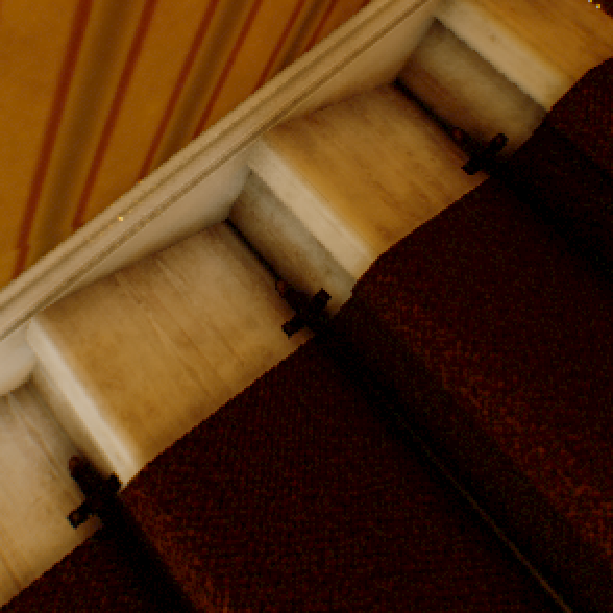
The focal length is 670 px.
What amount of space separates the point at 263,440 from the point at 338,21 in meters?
0.58

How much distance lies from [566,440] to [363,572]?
299mm

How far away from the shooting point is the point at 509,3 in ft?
3.45

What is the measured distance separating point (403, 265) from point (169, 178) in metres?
0.34

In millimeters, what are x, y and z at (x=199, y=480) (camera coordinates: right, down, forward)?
(-137, 205, 887)

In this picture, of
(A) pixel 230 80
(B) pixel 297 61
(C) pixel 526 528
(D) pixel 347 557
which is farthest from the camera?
(C) pixel 526 528

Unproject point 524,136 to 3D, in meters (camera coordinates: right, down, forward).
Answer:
(0.37, -0.29, 1.11)

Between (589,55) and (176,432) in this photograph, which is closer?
(176,432)

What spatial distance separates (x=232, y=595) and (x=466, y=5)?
0.89 meters

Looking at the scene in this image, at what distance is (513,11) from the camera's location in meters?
1.04

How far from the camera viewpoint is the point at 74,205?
766 millimetres

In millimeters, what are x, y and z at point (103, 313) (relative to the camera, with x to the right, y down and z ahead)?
(-292, 4, 958)

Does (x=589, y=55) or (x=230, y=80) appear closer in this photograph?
(x=230, y=80)

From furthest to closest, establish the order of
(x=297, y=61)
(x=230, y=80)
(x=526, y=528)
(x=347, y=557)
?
(x=526, y=528) > (x=347, y=557) > (x=297, y=61) > (x=230, y=80)

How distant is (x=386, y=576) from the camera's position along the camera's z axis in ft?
3.09

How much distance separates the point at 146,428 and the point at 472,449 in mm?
457

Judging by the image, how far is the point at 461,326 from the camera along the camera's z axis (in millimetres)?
905

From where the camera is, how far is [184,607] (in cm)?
103

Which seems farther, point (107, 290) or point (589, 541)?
point (107, 290)

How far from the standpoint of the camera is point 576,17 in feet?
3.77

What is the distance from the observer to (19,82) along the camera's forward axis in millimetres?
530

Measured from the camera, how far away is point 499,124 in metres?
1.13

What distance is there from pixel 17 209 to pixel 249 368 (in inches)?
17.4
